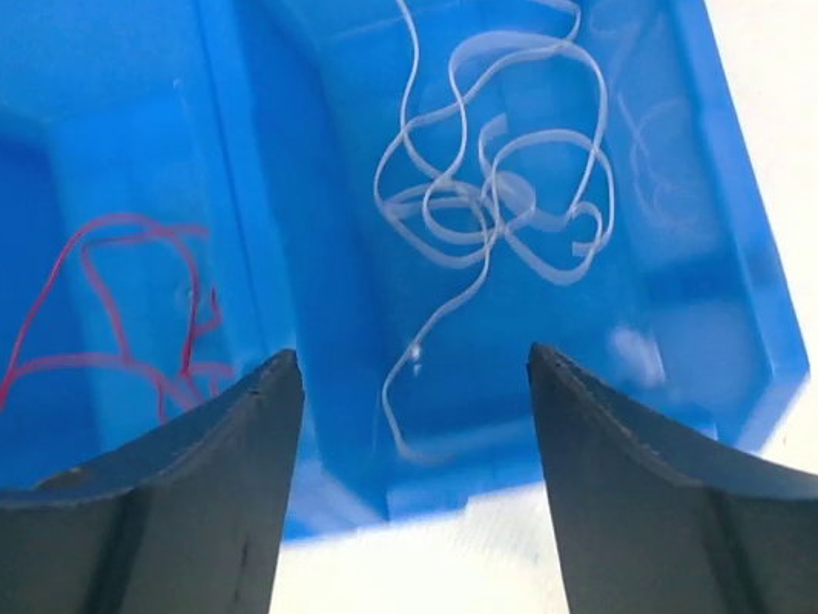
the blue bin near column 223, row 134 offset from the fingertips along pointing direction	7.5 centimeters
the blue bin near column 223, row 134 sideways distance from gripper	left by 6.1 centimeters
